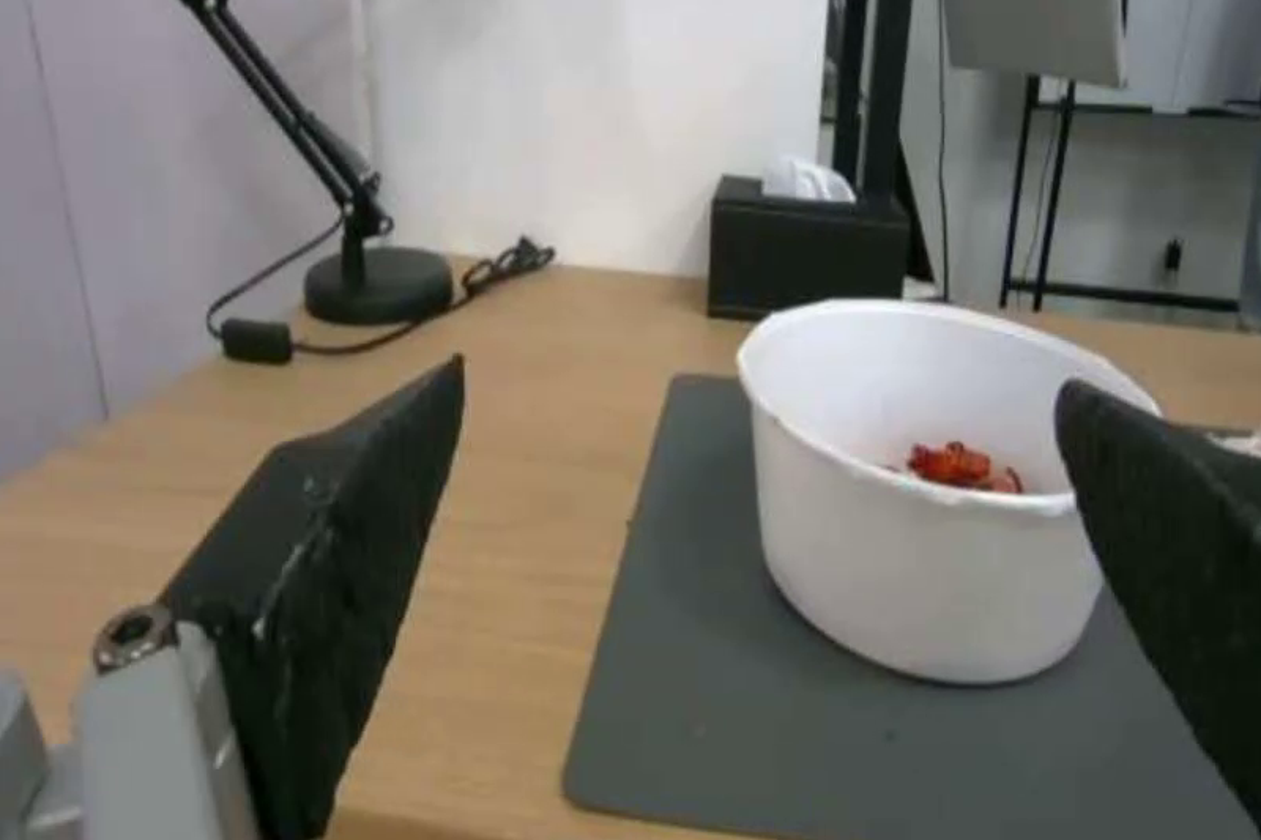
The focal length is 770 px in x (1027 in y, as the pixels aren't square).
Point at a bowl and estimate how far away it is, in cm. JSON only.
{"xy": [919, 498], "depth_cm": 33.6}
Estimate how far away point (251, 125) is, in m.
0.899
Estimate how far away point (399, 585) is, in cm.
10.5
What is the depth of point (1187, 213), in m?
2.826
